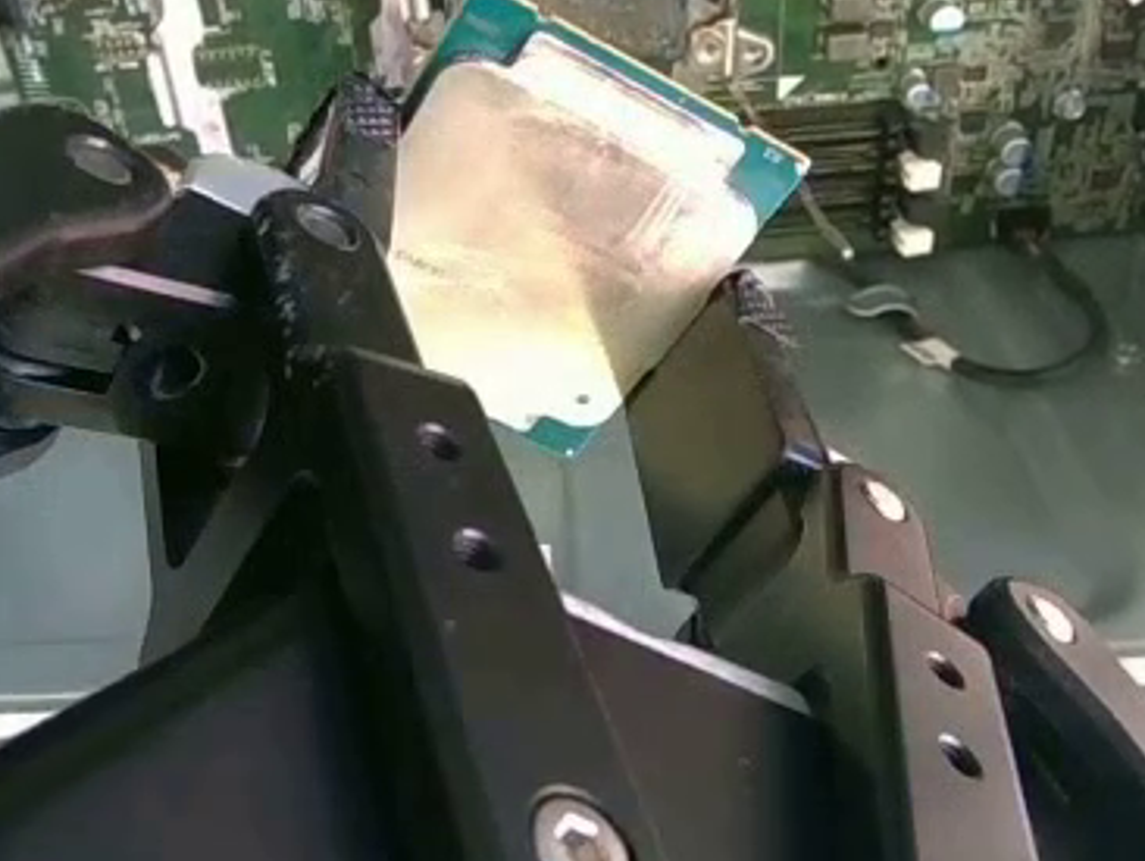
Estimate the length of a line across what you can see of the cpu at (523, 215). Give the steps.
Real size ≈ 4.1 cm
Edge pixels: (398, 144), (694, 313)
Apparent size = √((694 − 398)² + (313 − 144)²) = 341 px
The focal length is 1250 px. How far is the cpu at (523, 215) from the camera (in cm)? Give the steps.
Distance = focal length × real size / apparent size = 1250 × 4.1 / 341 = 15.0 cm
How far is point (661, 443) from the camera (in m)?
0.146
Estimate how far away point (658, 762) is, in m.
0.079
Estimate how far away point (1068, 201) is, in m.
0.336
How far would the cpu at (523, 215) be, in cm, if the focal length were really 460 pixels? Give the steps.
Distance = focal length × real size / apparent size = 460 × 4.1 / 341 = 5.5 cm
